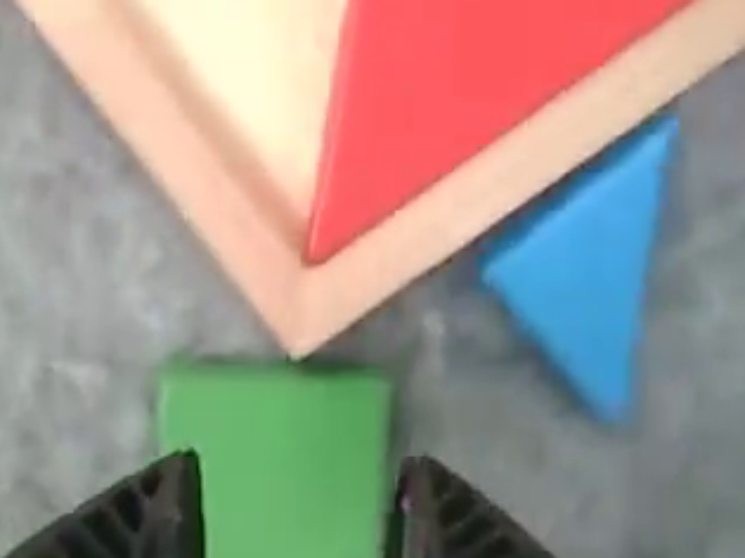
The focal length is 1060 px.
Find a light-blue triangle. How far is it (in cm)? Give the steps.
Location: (590, 280)
Endpoints: (484, 242), (647, 269)
Span in the image = sqrt((647 - 484)^2 + (269 - 242)^2) = 165 px
Physical span ≈ 2.5 cm
Distance = focal length * physical span / span in the image = 1060 * 2.5 / 165 = 16.1 cm
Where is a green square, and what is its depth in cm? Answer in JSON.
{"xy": [275, 433], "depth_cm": 16.4}
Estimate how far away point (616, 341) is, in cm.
16.4
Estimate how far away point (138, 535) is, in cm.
11.2
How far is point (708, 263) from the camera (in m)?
0.172
